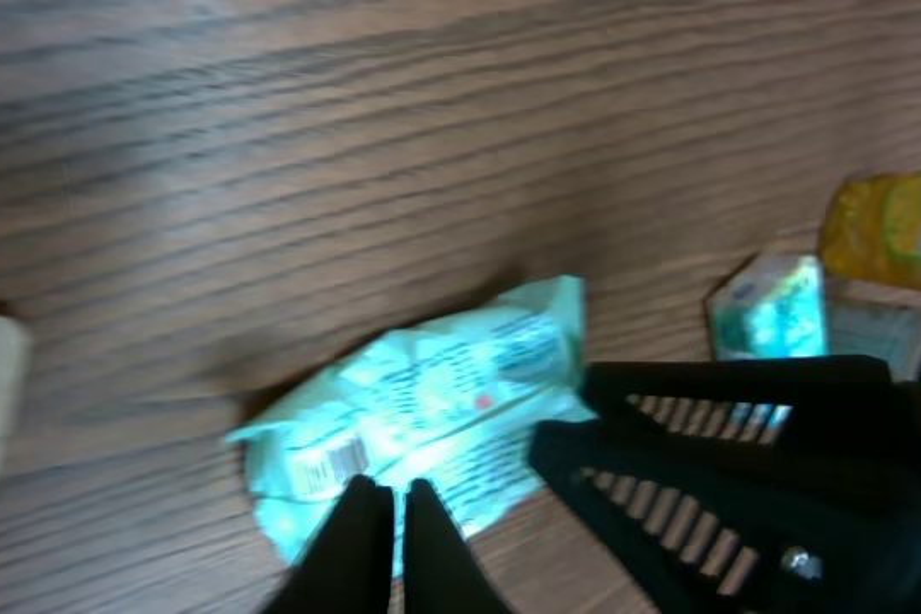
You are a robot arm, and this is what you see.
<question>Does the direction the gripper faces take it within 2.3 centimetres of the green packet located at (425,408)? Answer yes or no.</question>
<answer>No</answer>
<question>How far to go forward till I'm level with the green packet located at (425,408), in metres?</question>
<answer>0.072 metres</answer>
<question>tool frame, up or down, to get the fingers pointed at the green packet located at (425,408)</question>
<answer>Down</answer>
